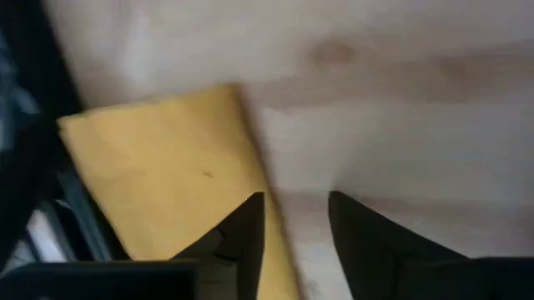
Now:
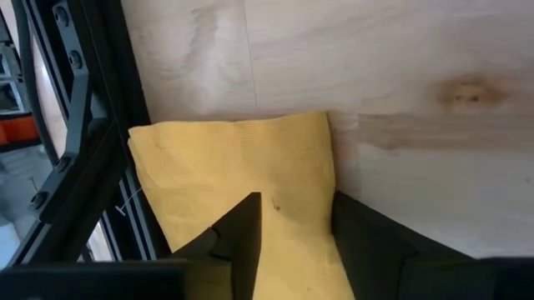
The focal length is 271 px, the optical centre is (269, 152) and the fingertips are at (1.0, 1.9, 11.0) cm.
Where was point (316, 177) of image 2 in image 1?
[241, 149]
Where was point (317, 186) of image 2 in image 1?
[243, 155]
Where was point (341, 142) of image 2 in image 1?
[248, 109]
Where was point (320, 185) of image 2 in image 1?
[246, 154]
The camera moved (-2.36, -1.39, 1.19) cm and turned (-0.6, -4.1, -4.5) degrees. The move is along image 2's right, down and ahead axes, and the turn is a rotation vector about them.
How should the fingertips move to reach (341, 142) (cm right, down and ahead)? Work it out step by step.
Match in image 1: (248, 109)
Lens distortion: small
Corrected for the turn = (248, 109) rotated by (0.6, 4.1, 4.5) degrees = (271, 105)
Shift in x = 271 − 341 = -70 px
Pixels from centre = 271 − 269 = 2 px
Depth = (focal length × move right − pixels from centre × move ahead) ÷ shift = (271 × (-2.36) − 2 × 1.19) ÷ (-70) = (-639.56 − 2.38) ÷ (-70) = -641.94 ÷ (-70) = 9.2 cm
Right of the camera = (x − centre x) × depth ÷ focal length = (341 − 269) × 9.2 ÷ 271 = 2.4 cm
Down from the camera = (y − centre y) × depth ÷ focal length = (142 − 152) × 9.2 ÷ 271 = -0.3 cm
From the fingertips = (right, down, depth) − fingertips = (2.4, -0.3, 9.2) − (1.0, 1.9, 11.0) = (1.4, -2.2, -1.8) cm
Between the fingers? no
